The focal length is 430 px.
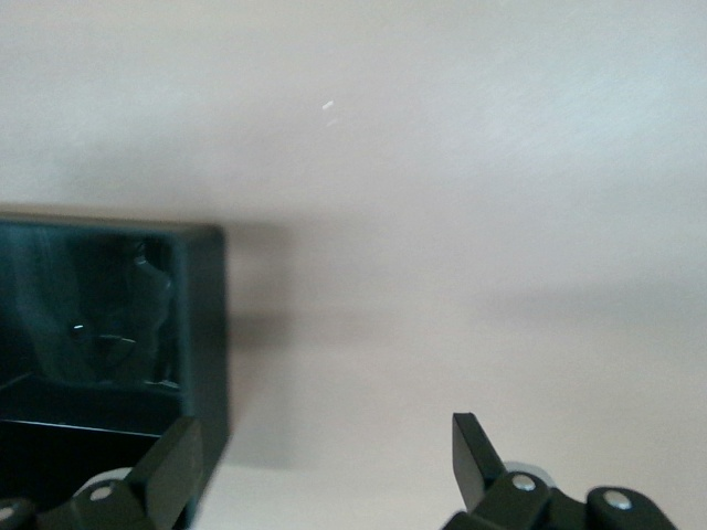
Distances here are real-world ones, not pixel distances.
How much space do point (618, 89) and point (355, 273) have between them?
24.9 cm

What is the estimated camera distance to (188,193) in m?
0.370

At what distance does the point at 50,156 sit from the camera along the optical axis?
37.1 centimetres

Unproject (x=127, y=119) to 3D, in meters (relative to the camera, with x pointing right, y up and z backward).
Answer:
(-0.195, 0.125, -0.361)

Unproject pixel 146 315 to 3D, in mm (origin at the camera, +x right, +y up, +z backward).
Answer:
(-183, -42, -371)

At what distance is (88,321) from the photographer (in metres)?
0.378

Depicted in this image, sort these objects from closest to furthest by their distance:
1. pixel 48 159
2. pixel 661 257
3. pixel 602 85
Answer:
pixel 602 85 → pixel 661 257 → pixel 48 159

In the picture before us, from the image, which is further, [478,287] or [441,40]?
[478,287]

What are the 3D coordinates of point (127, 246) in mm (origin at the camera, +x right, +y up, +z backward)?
(-192, 17, -357)

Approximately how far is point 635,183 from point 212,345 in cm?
36.1

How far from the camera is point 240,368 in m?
0.402

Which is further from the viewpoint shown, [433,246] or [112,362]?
[112,362]

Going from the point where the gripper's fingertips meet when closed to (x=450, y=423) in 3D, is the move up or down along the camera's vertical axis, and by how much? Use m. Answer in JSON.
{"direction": "down", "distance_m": 0.085}

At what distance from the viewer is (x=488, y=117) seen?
13.17 inches

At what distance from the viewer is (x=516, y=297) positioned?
36.4 centimetres

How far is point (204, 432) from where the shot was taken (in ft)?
1.082

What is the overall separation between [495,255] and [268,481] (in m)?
0.313

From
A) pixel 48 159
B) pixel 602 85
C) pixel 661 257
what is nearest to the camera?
pixel 602 85

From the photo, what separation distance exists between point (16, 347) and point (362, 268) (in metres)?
0.328

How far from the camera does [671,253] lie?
0.344 meters

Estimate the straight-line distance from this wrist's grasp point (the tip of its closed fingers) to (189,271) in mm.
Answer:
165

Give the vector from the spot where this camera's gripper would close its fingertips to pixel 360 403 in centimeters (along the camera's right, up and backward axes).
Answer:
(1.5, -6.8, -23.5)

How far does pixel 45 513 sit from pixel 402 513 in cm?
38.6

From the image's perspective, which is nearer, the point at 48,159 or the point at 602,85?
the point at 602,85

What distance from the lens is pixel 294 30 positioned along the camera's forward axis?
1.096ft

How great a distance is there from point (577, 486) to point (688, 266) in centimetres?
22.1

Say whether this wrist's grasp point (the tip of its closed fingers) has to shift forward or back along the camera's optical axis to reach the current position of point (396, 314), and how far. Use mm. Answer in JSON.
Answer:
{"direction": "forward", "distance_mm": 213}
